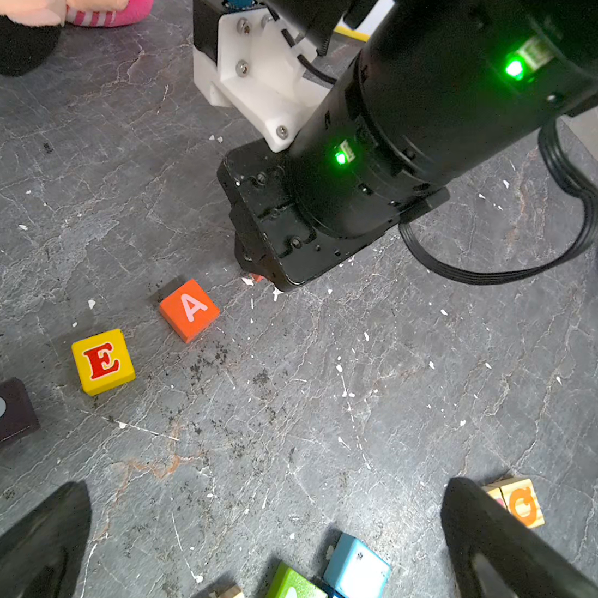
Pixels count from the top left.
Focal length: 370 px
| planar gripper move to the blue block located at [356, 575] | 5cm right; 15cm down |
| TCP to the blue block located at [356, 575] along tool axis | 6cm |
